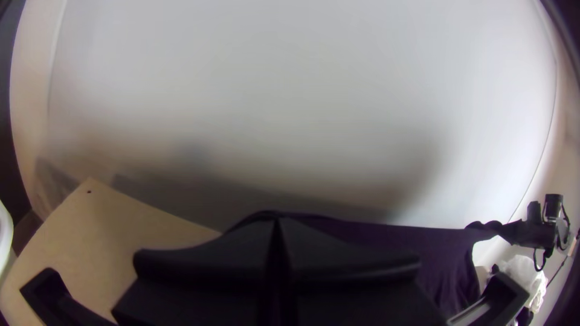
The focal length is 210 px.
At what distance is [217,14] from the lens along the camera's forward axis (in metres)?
0.232

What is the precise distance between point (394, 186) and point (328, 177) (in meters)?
0.145

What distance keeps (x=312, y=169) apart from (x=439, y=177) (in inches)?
11.71

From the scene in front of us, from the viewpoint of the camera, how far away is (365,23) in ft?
0.762

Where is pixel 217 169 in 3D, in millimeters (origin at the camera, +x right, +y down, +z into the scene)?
(-97, 5, 344)

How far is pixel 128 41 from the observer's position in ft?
0.777

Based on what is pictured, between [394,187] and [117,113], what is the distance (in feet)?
1.794

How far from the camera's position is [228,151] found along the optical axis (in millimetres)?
329

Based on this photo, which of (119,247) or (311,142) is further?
(311,142)

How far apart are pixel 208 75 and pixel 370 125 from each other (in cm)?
26.1

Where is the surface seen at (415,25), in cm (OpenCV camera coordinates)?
(22.8, -23.0, 22.1)

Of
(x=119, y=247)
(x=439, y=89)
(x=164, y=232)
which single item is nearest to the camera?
(x=119, y=247)

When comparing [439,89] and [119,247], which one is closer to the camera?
[119,247]

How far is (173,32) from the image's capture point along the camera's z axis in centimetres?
24.0

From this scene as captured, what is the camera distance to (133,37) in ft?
0.769

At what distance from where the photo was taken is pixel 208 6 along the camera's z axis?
0.224 meters

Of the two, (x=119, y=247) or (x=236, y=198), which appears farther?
(x=236, y=198)

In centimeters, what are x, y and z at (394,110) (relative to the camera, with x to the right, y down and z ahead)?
(19.5, -9.2, 29.3)

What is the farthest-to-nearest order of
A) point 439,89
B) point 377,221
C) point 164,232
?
point 377,221 > point 439,89 > point 164,232

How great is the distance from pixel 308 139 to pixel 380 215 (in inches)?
9.31

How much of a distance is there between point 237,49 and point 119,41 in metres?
0.224

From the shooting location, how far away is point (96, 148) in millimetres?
326

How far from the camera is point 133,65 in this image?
258 millimetres
